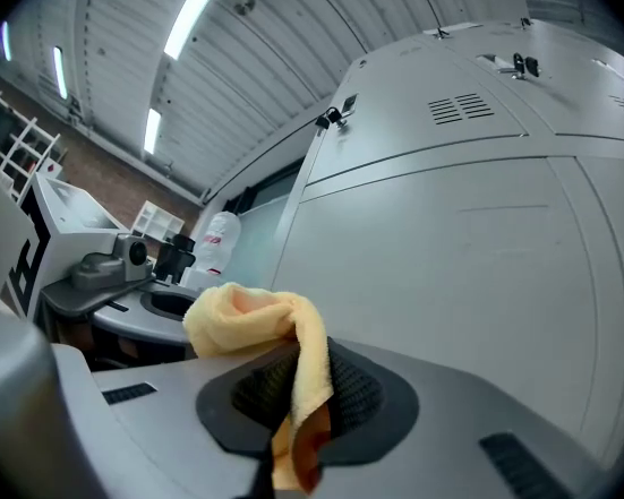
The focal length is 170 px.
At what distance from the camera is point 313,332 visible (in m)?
0.098

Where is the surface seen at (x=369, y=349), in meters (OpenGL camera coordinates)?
(0.038, -0.065, -0.100)

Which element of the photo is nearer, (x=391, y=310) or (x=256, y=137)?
(x=391, y=310)

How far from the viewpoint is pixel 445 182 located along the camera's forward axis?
0.111 m

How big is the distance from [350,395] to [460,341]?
66mm

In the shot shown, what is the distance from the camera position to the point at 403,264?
4.33 inches

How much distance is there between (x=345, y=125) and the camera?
25.3 centimetres

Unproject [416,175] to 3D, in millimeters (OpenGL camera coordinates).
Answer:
(91, 65, -131)

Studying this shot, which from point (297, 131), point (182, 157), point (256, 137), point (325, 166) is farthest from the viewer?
point (182, 157)

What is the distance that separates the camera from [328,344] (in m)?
0.096

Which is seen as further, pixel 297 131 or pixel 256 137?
pixel 256 137

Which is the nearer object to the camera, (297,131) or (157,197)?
(297,131)

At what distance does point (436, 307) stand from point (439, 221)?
0.059 m

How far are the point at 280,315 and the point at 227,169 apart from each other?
429.3cm

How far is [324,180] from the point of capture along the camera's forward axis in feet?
0.706

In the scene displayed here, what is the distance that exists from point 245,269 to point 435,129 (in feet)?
7.372

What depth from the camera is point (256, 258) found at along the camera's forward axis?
2028 mm

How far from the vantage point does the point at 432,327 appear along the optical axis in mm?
83

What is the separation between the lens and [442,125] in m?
0.132

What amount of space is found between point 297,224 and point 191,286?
1.314m

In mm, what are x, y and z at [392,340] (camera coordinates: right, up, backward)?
(50, -56, -94)

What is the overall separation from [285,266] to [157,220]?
528.1 centimetres

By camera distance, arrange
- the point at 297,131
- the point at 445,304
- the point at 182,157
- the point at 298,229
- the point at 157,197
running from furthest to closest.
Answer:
1. the point at 157,197
2. the point at 182,157
3. the point at 297,131
4. the point at 298,229
5. the point at 445,304
